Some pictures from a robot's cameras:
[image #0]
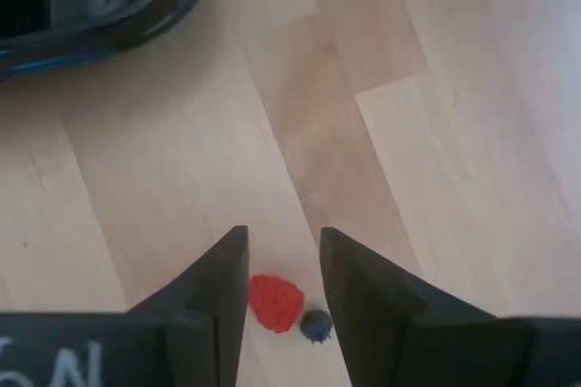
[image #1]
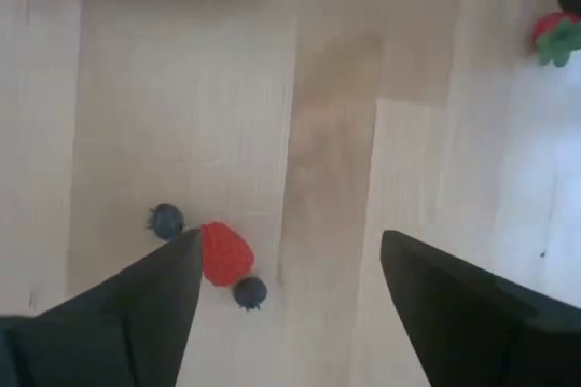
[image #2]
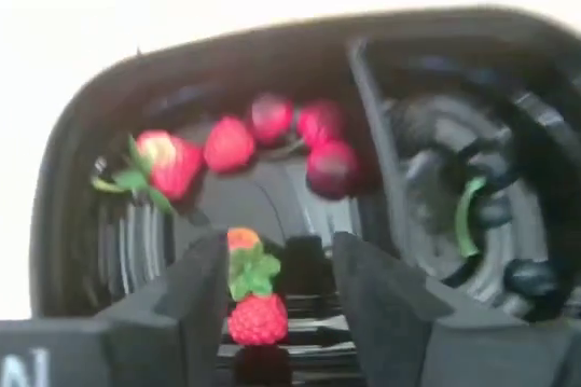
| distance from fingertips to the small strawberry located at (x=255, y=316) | 0.056 metres |
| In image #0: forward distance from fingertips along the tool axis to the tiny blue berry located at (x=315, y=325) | 0.036 metres |
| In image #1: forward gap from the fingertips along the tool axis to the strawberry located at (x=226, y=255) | 0.034 metres |
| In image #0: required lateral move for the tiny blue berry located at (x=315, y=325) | right |
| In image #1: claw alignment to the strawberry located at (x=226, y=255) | left by 0.022 metres, then down by 0.021 metres |
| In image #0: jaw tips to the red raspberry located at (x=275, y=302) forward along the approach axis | 0.034 metres |
